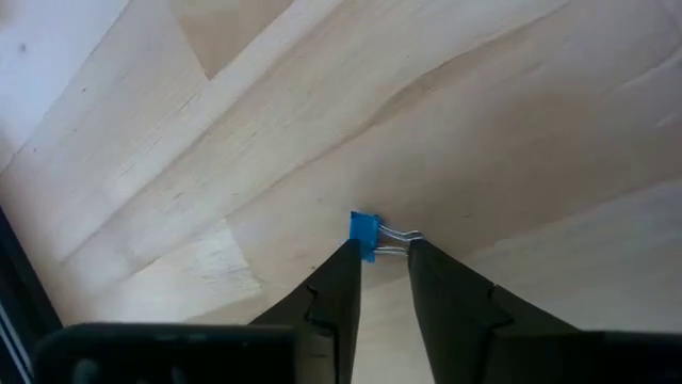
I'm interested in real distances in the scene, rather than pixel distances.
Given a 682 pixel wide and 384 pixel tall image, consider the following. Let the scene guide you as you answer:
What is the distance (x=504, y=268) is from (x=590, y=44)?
2.45 inches

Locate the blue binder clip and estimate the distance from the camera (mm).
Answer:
[366,232], 112 mm

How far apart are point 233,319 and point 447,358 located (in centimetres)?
10.8

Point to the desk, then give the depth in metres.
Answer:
(512, 127), 0.093 metres

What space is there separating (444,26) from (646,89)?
50 millimetres

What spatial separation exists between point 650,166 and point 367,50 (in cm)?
7.9

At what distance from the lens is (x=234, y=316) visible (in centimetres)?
14.7

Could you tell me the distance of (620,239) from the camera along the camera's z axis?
88mm

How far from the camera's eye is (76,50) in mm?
152

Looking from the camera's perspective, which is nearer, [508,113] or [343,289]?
[343,289]

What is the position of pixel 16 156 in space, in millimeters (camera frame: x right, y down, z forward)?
(-180, -22, 187)

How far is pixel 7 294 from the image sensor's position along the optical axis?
0.666ft

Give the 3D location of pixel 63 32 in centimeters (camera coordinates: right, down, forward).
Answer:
(-12.6, -7.3, 15.3)

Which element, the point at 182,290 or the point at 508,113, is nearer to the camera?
the point at 508,113

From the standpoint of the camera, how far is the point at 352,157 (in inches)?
4.42

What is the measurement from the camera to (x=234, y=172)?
131 millimetres

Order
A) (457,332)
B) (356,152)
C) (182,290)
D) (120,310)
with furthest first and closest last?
(120,310)
(182,290)
(356,152)
(457,332)

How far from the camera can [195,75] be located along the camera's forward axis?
12.9 centimetres

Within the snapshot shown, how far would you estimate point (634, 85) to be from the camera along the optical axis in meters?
0.081
